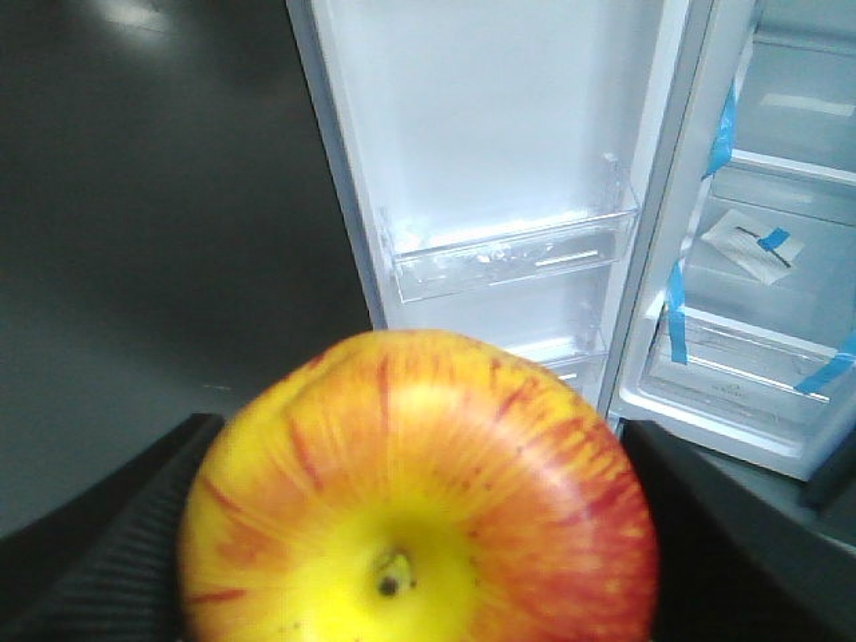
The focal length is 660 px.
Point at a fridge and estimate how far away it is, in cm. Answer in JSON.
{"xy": [602, 187], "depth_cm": 75.5}
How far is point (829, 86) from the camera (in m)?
1.131
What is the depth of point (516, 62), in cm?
62.2
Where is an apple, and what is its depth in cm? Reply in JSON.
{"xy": [420, 488], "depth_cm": 8.7}
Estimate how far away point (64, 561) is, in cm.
7.3
